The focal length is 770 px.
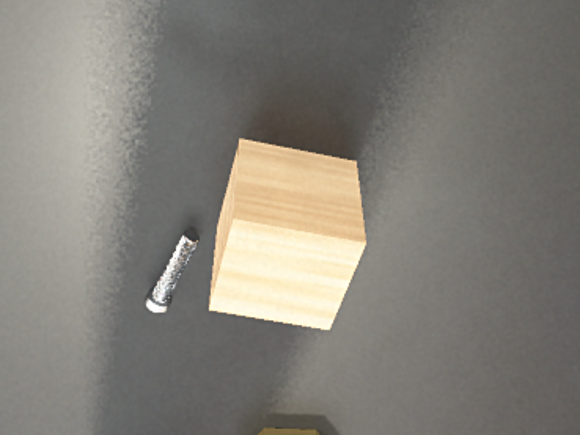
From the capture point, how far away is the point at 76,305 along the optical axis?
28.8 cm

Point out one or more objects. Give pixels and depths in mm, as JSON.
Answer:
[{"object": "cube", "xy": [286, 236], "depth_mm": 214}, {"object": "bolt", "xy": [172, 274], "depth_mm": 267}]

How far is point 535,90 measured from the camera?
0.746ft

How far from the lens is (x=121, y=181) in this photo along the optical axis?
0.817 feet

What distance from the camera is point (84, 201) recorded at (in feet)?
0.84

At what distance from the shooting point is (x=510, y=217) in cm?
26.0

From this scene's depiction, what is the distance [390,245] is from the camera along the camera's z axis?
0.27 metres

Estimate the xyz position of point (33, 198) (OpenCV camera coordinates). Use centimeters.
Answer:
(-8.5, -0.6, 25.4)

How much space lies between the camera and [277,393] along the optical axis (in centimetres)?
32.4

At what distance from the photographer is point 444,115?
9.17 inches
